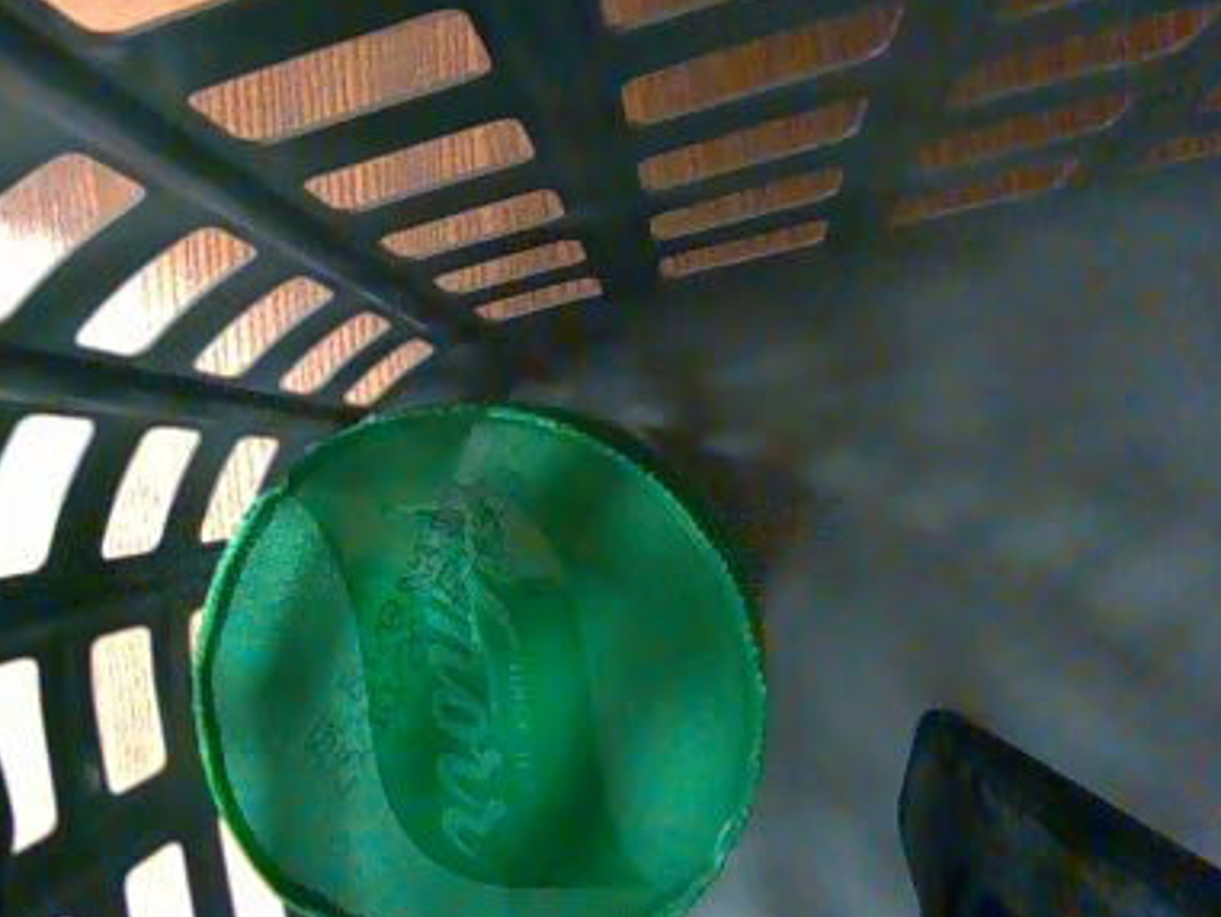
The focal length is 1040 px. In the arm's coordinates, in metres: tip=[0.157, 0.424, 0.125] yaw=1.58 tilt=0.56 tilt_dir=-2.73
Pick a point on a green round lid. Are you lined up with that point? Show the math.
Green round lid: pixel (482, 674)
Where the gripper would land: (499, 720)
Gap right in the picture ≈ -0.003 m
Gap up in the picture ≈ 0.005 m
Picture right, in the arm's axes = (cos(yaw), sin(yaw)) = (cos(1.58), sin(1.58)) = (-0.009, 1.000)
Picture up, in the arm's axes = (-sin(yaw), cos(yaw)) = (-1.000, -0.009)
Move = gap right × picture right + gap up × picture up = -0.003 × (-0.009, 1.000) + 0.005 × (-1.000, -0.009) = (-0.005, -0.003) m
New position = tip + move = (0.157, 0.424) + (-0.005, -0.003) = (0.152, 0.421) m
Length of the move = √((-0.005)² + (-0.003)²) = 0.006 m
Lined up (within 0.02 m)? 0.006 < 0.02, so yes
